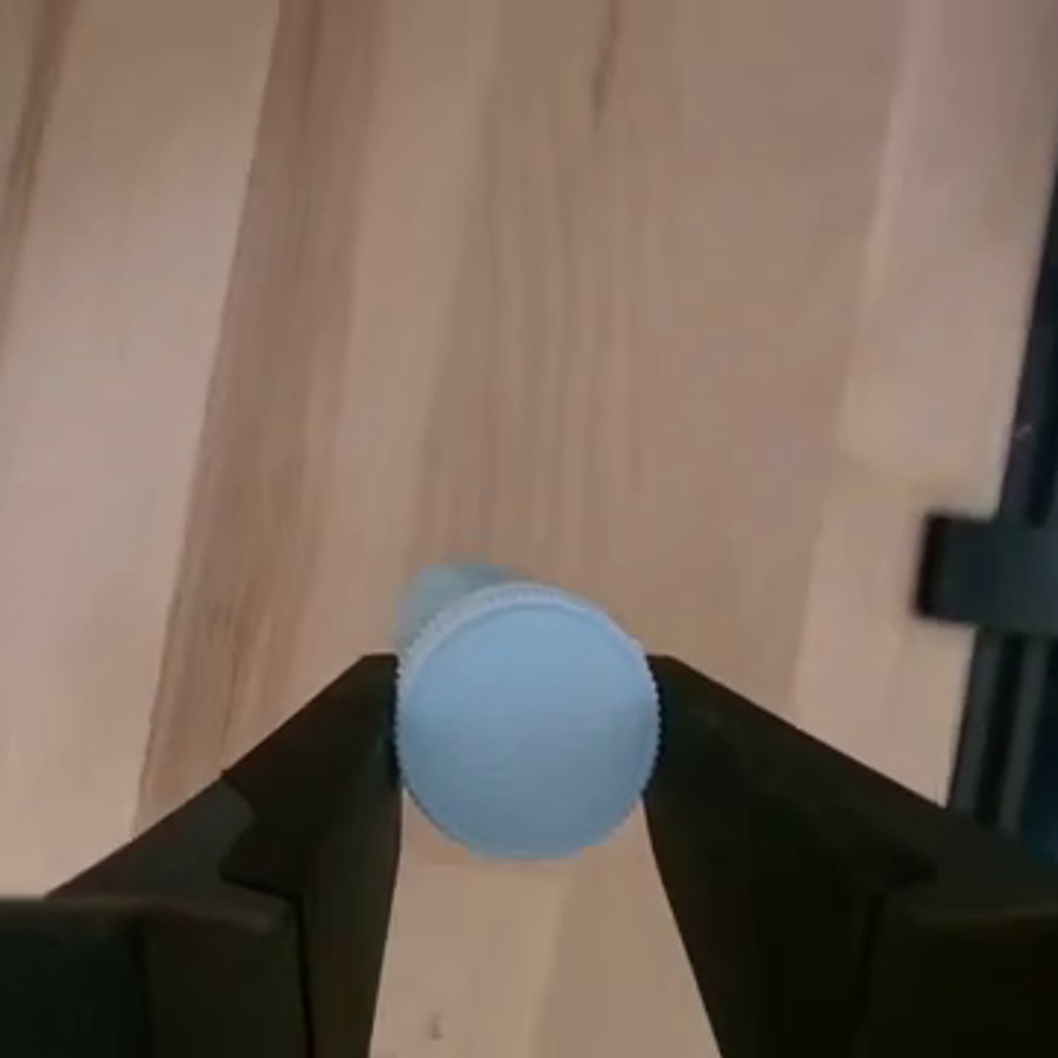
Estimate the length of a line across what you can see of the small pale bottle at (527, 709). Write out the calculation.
Physical span: about 2.9 cm
Edge pixels: (527, 580), (527, 859)
Apparent span = 859 - 580 = 279 px
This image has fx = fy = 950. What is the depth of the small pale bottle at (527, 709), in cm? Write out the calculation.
Depth = focal length * physical span / apparent span = 950 * 2.9 / 279 = 9.9 cm
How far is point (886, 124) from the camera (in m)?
0.224
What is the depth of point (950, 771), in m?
0.227
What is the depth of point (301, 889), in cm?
6.1
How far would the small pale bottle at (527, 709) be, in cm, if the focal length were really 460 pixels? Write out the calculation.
Depth = focal length * physical span / apparent span = 460 * 2.9 / 279 = 4.8 cm
